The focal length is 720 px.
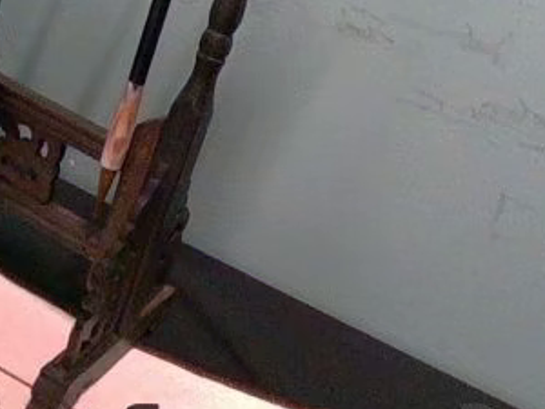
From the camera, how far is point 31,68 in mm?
450

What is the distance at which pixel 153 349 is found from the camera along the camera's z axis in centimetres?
35.1

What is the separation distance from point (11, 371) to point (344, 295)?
20.0cm

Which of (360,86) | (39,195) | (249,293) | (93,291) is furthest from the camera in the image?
(249,293)

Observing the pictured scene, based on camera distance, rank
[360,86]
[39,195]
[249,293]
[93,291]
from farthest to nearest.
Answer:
[249,293], [360,86], [39,195], [93,291]

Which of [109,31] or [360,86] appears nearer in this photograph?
[360,86]

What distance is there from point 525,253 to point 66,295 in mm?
249

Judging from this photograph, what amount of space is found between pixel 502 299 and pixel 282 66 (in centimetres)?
18.2

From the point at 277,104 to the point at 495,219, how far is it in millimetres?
138

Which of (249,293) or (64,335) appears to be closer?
(64,335)

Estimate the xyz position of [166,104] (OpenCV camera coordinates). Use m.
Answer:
(-0.064, -0.060, 0.433)

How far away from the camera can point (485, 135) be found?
38.2cm

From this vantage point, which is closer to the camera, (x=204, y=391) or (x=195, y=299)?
(x=204, y=391)

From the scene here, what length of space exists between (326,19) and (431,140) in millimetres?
87

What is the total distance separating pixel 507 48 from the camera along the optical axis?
1.196ft

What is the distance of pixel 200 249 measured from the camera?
451 millimetres

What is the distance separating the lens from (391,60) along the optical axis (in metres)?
0.383

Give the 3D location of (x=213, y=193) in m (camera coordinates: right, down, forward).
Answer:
(-0.036, -0.007, 0.437)

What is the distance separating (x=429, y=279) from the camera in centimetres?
41.6

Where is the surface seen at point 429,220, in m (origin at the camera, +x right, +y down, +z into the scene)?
(0.089, 0.009, 0.405)

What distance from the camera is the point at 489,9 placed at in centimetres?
36.1

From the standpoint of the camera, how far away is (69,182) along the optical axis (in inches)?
17.41

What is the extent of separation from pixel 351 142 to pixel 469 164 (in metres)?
0.066
